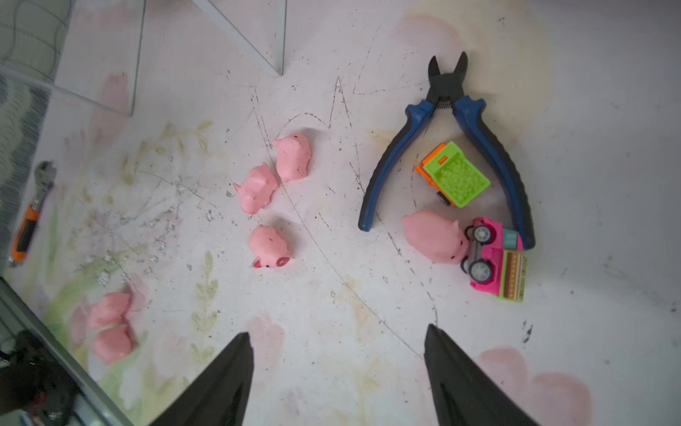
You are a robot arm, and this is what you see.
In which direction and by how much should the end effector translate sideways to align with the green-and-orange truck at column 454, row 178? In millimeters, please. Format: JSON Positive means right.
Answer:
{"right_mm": 81}
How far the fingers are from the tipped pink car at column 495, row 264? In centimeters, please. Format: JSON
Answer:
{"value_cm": 11.9}
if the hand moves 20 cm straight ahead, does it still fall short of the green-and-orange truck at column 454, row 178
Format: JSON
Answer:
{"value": false}
